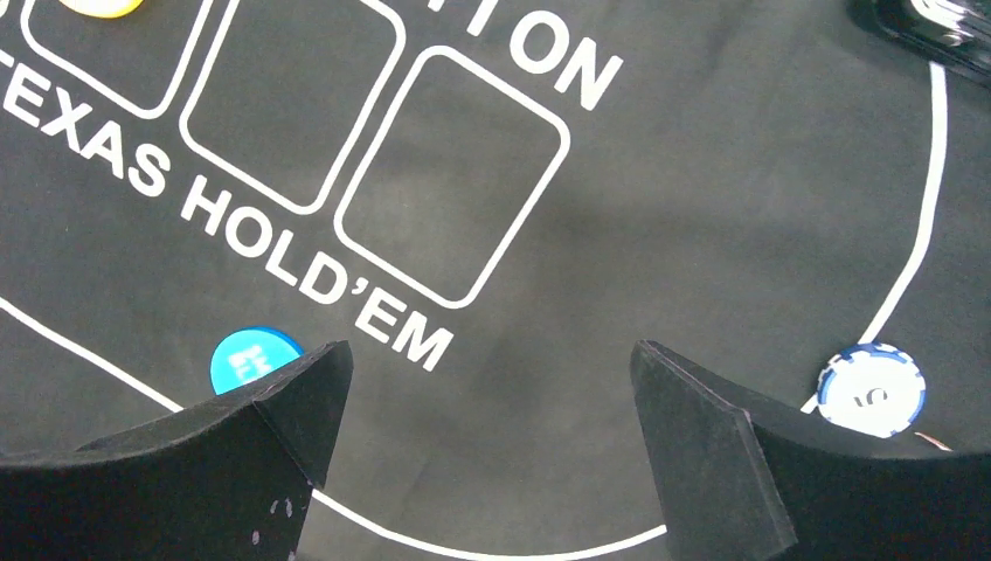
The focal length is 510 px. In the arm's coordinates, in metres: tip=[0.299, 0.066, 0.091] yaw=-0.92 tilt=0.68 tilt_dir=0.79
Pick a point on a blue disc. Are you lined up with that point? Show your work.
Blue disc: at (256, 350)
Spot straight below the gripper: (509, 293)
Error right in the image ≈ -0.120 m
Error up in the image ≈ -0.029 m
Image right, in the arm's axes = (cos(yaw), sin(yaw)) = (cos(-0.92), sin(-0.92)) = (0.606, -0.796)
Image up, in the arm's axes = (-sin(yaw), cos(yaw)) = (0.796, 0.606)
Move = error right × image right + error up × image up = -0.120 × (0.606, -0.796) + (-0.029) × (0.796, 0.606) = (-0.096, 0.078) m
Target = tip + move = (0.299, 0.066) + (-0.096, 0.078) = (0.203, 0.144) m
Length of the move = √((-0.096)² + 0.078²) = 0.124 m
Lined up (within 0.02 m)? 0.124 ≥ 0.02, so no
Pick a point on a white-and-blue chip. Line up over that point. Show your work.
White-and-blue chip: at (872, 382)
Spot straight below the gripper: (509, 293)
Error right in the image ≈ 0.151 m
Error up in the image ≈ -0.033 m
Image right, in the arm's axes = (cos(yaw), sin(yaw)) = (cos(-0.92), sin(-0.92)) = (0.606, -0.796)
Image up, in the arm's axes = (-sin(yaw), cos(yaw)) = (0.796, 0.606)
Move = error right × image right + error up × image up = 0.151 × (0.606, -0.796) + (-0.033) × (0.796, 0.606) = (0.065, -0.140) m
Target = tip + move = (0.299, 0.066) + (0.065, -0.140) = (0.364, -0.074) m
Length of the move = √(0.065² + (-0.140)²) = 0.154 m
Lined up before moving (within 0.02 m)? 0.154 ≥ 0.02, so no
